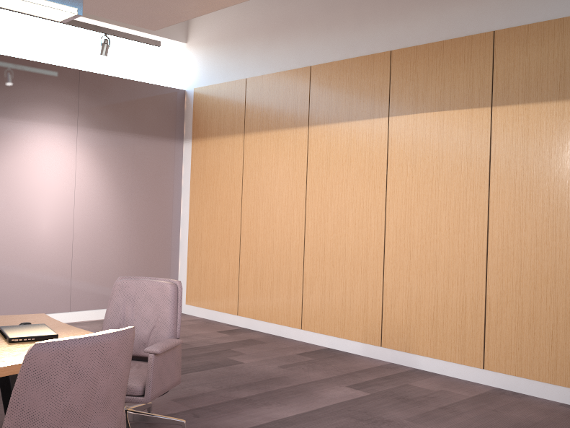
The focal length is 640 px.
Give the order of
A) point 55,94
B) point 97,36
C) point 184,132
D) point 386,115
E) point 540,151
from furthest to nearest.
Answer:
1. point 184,132
2. point 97,36
3. point 55,94
4. point 386,115
5. point 540,151

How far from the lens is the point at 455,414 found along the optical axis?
15.2ft

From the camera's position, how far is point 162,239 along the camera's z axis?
8556mm

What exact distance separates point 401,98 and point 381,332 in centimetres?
229

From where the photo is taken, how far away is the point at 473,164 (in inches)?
221

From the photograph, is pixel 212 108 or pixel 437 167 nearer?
pixel 437 167

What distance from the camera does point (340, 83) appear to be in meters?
6.74

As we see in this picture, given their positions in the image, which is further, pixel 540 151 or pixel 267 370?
pixel 267 370

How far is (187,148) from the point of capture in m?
8.67

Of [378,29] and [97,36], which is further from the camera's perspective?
[97,36]

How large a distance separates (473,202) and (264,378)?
236cm

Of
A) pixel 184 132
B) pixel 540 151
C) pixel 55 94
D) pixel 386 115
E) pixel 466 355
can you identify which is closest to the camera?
pixel 540 151

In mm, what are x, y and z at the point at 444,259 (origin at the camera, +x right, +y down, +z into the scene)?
(1447, 410, 5804)

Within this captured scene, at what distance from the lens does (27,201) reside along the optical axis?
23.8 feet

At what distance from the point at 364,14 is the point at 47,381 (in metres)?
5.35

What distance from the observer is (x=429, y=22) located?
5.99 m

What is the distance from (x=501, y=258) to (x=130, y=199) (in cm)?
475

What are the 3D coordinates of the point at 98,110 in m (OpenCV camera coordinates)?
(-2.30, -1.27, 7.84)

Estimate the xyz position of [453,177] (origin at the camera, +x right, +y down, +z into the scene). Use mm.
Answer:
(1517, -325, 5760)

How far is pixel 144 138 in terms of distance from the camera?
831cm

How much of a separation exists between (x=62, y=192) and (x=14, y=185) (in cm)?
56

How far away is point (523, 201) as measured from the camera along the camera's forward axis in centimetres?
529

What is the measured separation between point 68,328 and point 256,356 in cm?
306
